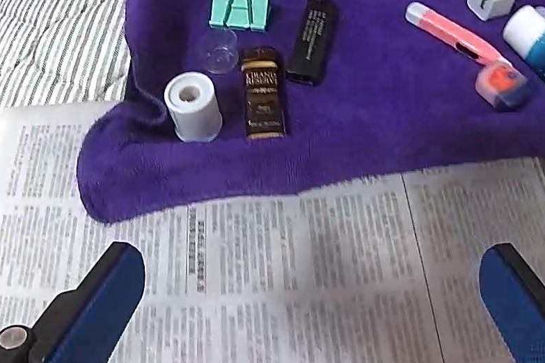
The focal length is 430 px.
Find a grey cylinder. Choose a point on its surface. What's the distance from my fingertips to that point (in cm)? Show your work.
Where the fingertips would meet: pixel (311, 238), depth ≈ 13.1 cm
Grey cylinder: pixel (193, 106), depth ≈ 22.4 cm
Ahead = object depth - fingertip depth = 22.4 - 13.1 = 9.3 cm
Right of the fingertips ≈ -6.4 cm
Down from the fingertips ≈ -4.6 cm
Straight-line distance = sqrt(ahead^2 + right^2 + down^2) = sqrt(9.3^2 + (-6.4)^2 + (-4.6)^2) = 12.2 cm
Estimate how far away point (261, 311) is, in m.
0.20
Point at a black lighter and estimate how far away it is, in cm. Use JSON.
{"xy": [312, 39], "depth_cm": 28.2}
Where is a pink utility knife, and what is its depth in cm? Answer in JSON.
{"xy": [450, 36], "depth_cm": 29.5}
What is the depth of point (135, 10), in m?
0.27
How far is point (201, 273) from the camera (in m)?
0.21
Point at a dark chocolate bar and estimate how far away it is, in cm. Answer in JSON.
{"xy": [264, 97], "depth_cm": 25.4}
